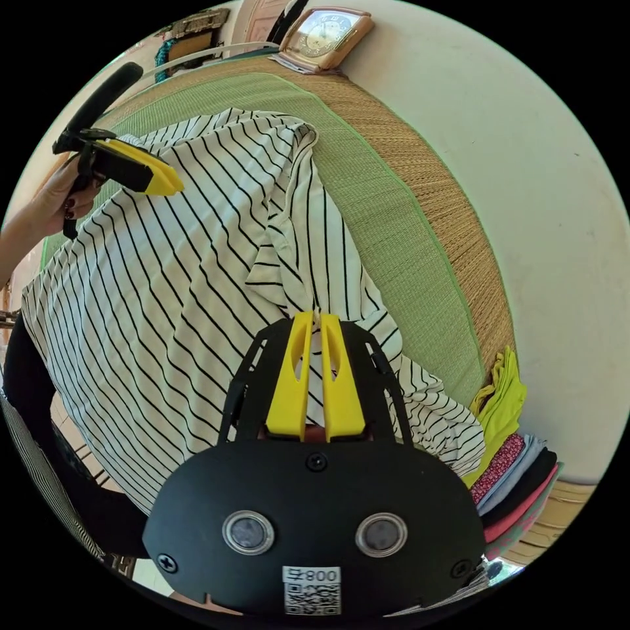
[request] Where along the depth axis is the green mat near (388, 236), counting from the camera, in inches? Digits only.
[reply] 10
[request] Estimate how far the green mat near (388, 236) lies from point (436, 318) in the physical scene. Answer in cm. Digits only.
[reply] 15
